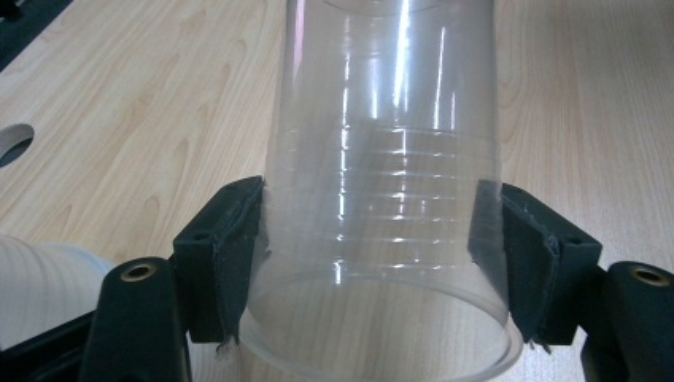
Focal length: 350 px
1. distance camera the point at (604,113)
1. 5 cm 2. 10 cm 3. 22 cm
3. 22 cm
2. distance camera the point at (267,18)
1. 33 cm 2. 71 cm 3. 48 cm
1. 33 cm
3. distance camera the point at (547,271)
1. 35 cm 2. 7 cm 3. 12 cm 4. 20 cm
2. 7 cm
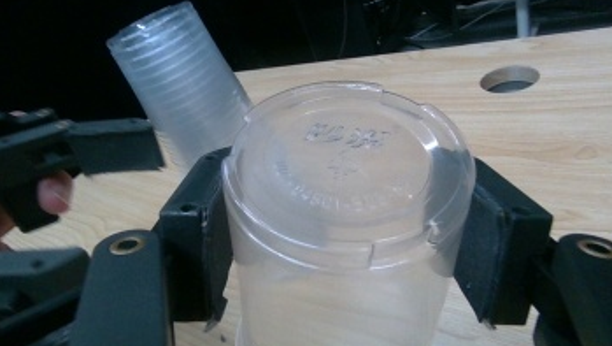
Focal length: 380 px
4. distance camera the single upturned cup near (348,213)
1. 7 cm 2. 32 cm 3. 15 cm
1. 7 cm
5. distance camera the point at (255,208)
1. 65 cm 2. 7 cm 3. 31 cm 4. 15 cm
2. 7 cm
6. distance camera the point at (232,206)
1. 8 cm 2. 5 cm
1. 8 cm
